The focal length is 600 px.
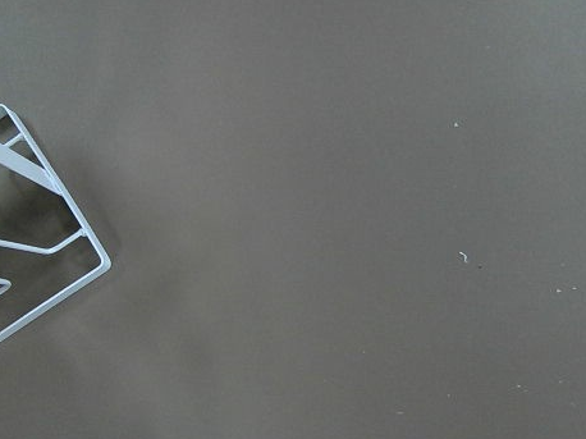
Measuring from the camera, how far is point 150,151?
0.400 metres

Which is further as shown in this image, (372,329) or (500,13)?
(500,13)

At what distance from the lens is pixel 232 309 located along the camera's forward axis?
37.9 cm

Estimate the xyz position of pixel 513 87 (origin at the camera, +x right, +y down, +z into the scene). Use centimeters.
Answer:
(14.5, -8.7, 39.8)

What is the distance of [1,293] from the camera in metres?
0.385

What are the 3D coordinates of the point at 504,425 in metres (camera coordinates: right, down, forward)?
(0.129, 0.126, 0.360)

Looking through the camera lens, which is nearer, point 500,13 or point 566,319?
point 566,319

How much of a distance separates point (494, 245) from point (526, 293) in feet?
0.118

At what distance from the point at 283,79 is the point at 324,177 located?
7.3cm

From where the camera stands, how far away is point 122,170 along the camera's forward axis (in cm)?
39.8

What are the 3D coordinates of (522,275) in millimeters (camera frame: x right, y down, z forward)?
(145, 36, 376)

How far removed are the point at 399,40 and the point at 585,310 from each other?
21.2 centimetres

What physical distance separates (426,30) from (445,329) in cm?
20.0

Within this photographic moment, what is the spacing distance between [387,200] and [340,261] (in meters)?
0.050

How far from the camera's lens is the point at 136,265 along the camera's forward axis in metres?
0.386

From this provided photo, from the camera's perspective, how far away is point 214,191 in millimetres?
393

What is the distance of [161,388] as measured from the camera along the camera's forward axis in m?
0.371

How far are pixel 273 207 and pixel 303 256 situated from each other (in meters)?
0.038

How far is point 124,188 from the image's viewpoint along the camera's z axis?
1.298 ft

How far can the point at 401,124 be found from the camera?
397 mm
